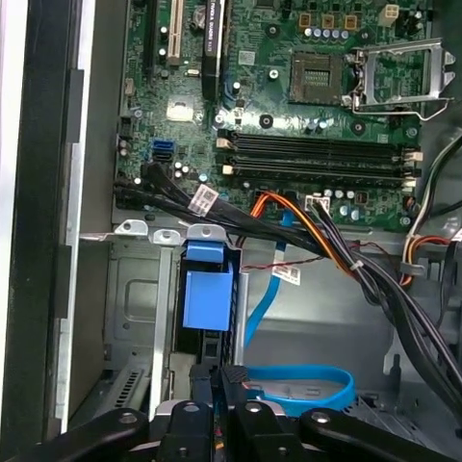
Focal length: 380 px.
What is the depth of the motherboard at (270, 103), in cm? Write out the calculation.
True size ~ 24.0 cm
Edge pixels: (122, 90), (418, 116)
Size in pixels = sqrt((418 - 122)**2 + (116 - 90)**2) = 297 px
Depth = focal length * true size / size in pixels = 380 * 24.0 / 297 = 30.7 cm
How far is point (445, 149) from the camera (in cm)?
30.0
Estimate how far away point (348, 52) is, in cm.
30.7
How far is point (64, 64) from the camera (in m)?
0.16
